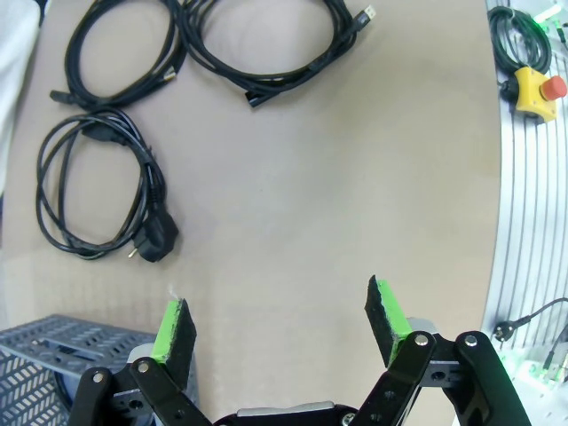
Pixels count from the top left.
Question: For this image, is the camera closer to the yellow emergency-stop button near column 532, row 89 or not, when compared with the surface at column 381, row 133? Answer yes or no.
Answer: No.

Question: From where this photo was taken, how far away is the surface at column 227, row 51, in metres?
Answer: Depth: 0.298 m.

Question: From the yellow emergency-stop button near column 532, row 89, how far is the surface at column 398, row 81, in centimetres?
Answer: Around 30.4 cm.

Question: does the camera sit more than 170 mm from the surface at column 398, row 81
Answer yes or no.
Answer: Yes.

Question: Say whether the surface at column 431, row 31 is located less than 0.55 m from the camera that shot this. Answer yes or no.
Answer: Yes.

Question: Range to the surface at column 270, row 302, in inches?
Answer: I'd estimate 11.8 in.

